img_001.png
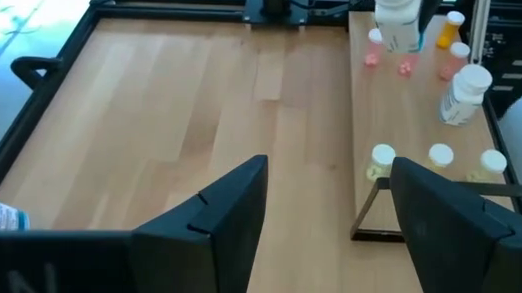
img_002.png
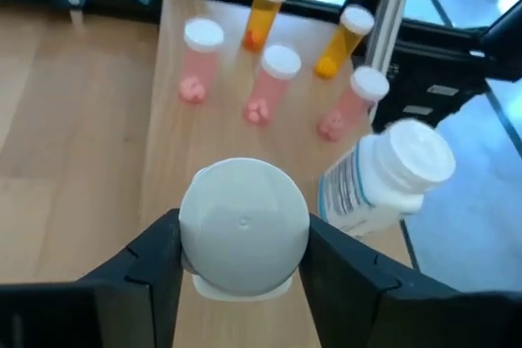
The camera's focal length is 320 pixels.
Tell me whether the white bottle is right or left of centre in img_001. Right.
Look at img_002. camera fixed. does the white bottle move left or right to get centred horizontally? Left.
